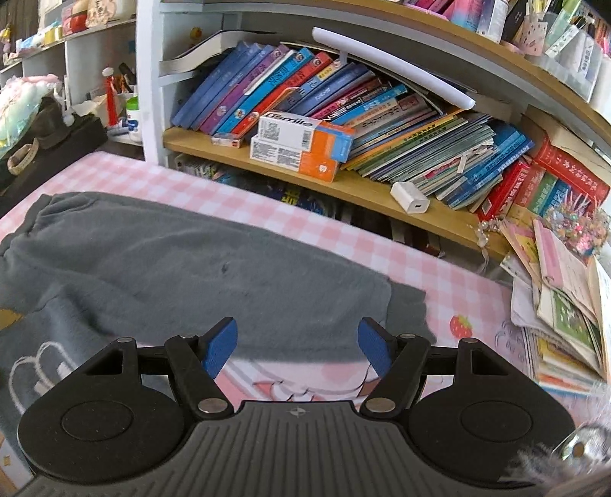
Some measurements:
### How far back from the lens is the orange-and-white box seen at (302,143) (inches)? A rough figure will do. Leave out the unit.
16

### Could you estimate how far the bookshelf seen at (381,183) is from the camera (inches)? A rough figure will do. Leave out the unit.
18

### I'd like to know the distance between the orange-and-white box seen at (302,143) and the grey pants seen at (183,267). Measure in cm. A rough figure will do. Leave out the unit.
25

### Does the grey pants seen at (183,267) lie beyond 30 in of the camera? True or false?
False

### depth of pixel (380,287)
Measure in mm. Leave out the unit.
313

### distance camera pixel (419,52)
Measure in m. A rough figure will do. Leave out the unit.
0.38

